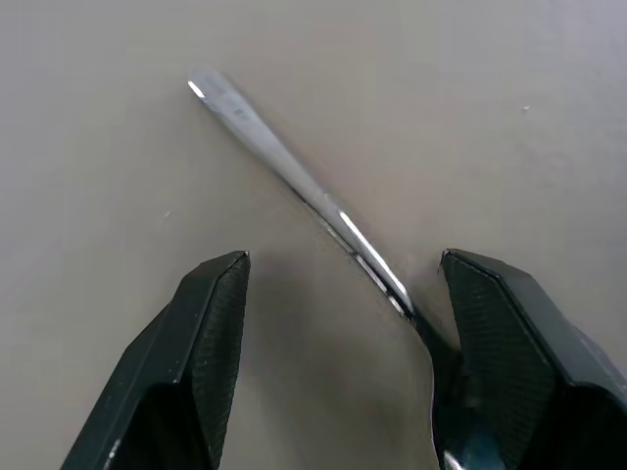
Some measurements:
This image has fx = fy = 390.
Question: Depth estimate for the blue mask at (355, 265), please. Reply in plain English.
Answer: I can't see the blue mask here.

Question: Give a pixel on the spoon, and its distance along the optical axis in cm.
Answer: (295, 182), 10.8 cm

